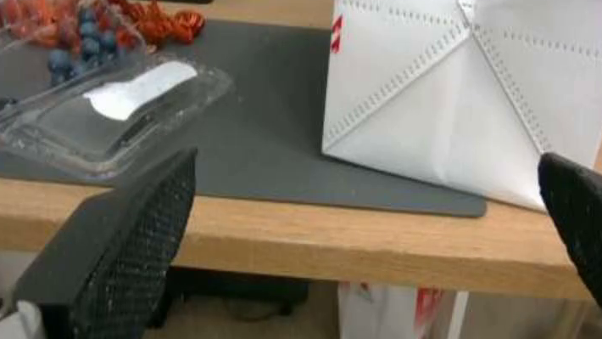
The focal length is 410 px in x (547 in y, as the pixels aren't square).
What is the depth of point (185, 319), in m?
1.24
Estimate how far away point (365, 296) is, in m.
1.11
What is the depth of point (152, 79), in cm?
43.3
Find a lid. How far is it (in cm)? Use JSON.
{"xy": [126, 107], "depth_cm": 38.4}
